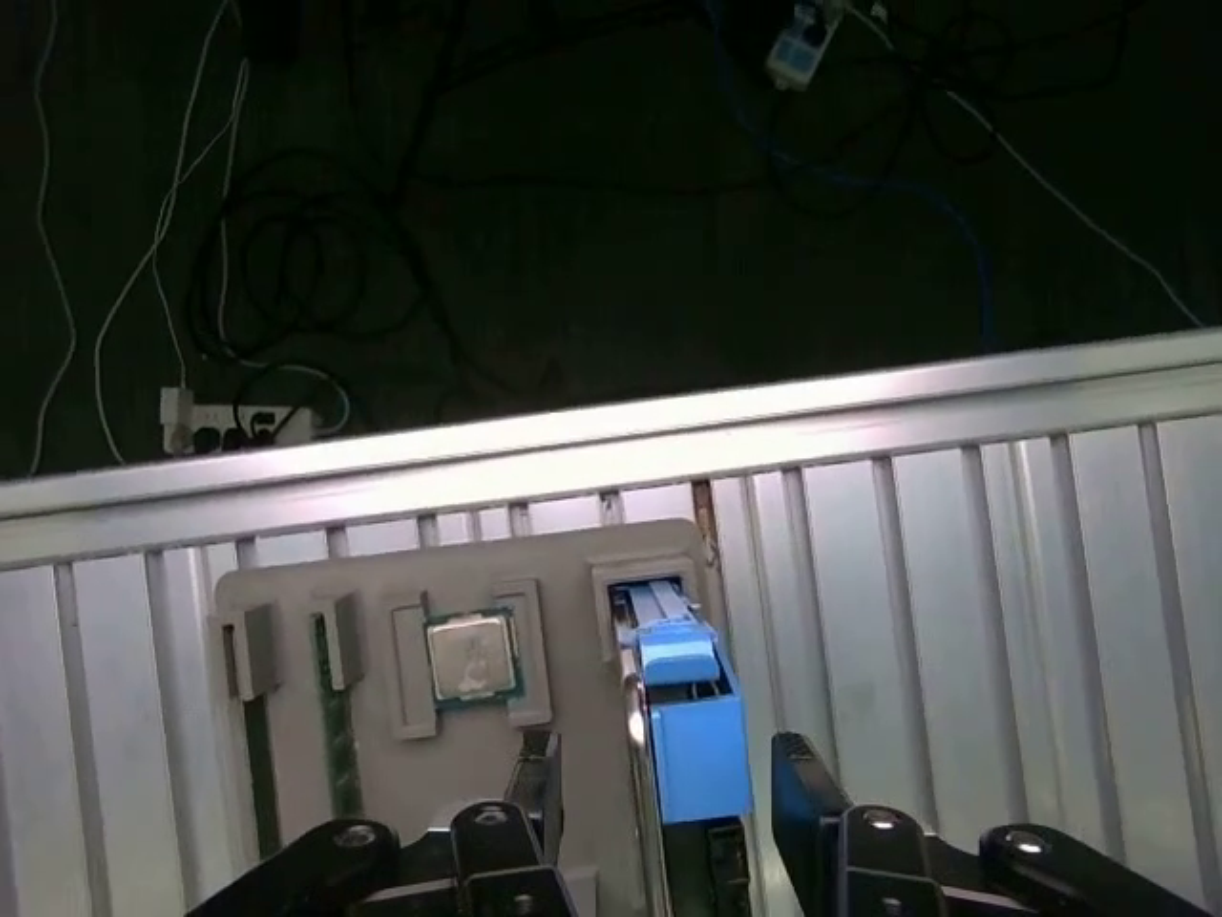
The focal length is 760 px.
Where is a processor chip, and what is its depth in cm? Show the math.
Position in the image: (472, 660)
Opposite edges: (466, 616), (478, 700)
Size in pixels = sqrt((478 - 466)^2 + (700 - 616)^2) = 85 px
Real size ≈ 3.4 cm
Depth = focal length * real size / size in pixels = 760 * 3.4 / 85 = 30.4 cm
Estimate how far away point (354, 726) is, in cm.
31.7
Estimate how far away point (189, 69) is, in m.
1.182
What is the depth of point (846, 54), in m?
1.184
